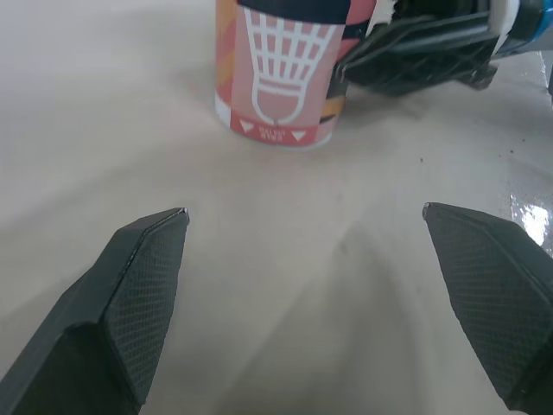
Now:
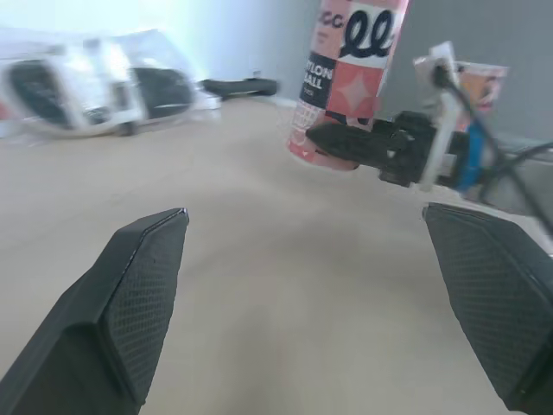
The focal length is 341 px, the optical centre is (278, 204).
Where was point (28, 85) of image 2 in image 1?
out of view
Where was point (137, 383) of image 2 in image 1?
on the gripper
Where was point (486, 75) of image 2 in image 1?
out of view
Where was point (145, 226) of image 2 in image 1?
on the gripper
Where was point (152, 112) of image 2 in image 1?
out of view
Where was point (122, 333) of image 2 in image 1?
on the gripper
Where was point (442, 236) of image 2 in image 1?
on the gripper
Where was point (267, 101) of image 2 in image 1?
out of view
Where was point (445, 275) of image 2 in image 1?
on the gripper
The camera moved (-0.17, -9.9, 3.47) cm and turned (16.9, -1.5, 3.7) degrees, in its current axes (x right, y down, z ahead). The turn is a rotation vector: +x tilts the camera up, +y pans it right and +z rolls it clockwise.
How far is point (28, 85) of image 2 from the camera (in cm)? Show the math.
Match in image 1: out of view, so can't triangulate
Estimated depth ≈ 41.3 cm
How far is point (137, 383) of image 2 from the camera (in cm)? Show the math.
Match in image 1: it moves with the camera, so can't triangulate
Estimated depth ≈ 6.6 cm
